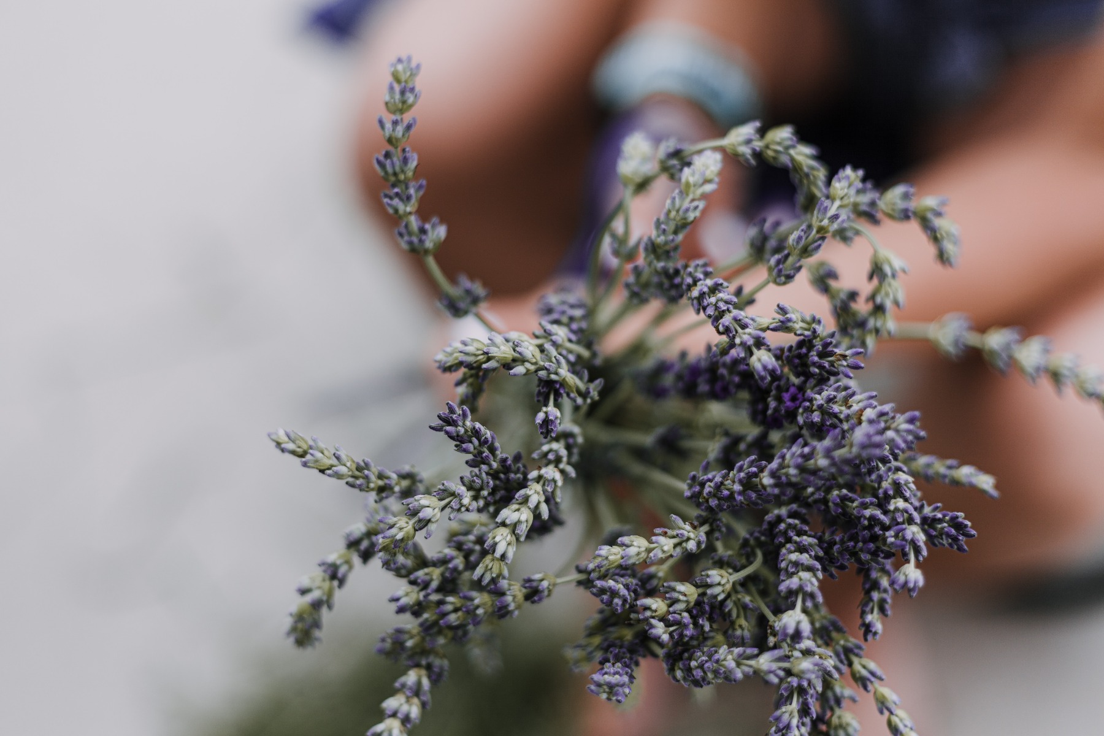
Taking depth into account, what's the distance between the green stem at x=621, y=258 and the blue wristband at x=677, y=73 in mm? 166
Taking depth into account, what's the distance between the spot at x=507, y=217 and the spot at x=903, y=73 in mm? 171
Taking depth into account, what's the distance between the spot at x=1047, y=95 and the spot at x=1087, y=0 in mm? 33
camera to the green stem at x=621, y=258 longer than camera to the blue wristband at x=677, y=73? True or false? False
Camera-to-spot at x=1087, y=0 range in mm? 350
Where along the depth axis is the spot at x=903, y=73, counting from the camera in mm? 402
